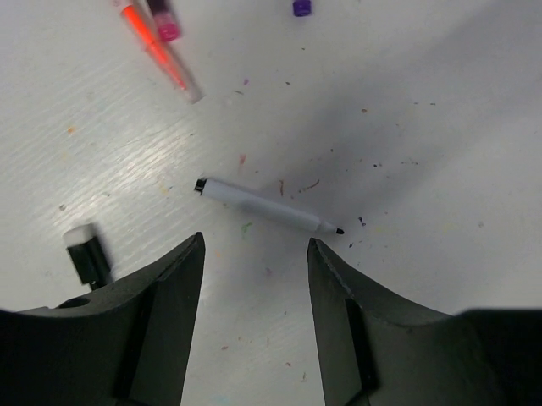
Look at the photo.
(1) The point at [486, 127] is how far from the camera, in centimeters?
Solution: 19.1 cm
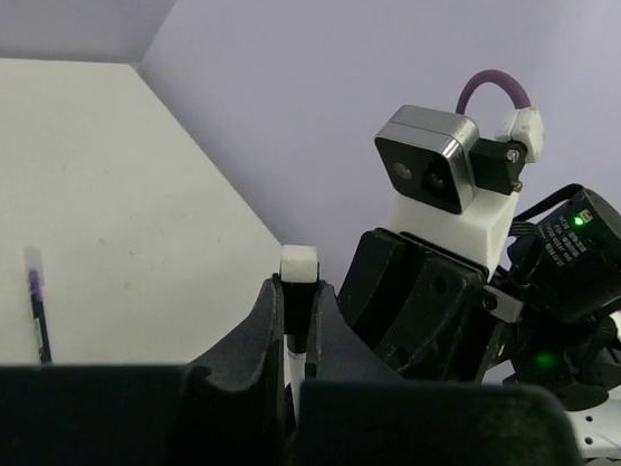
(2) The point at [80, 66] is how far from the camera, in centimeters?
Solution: 69.9 cm
